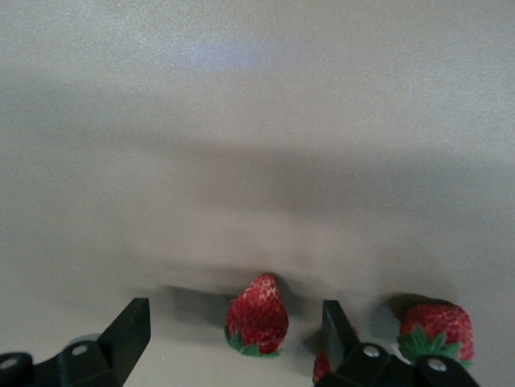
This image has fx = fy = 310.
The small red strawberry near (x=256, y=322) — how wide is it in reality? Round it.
3 centimetres

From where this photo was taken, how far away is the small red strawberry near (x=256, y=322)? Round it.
14 centimetres

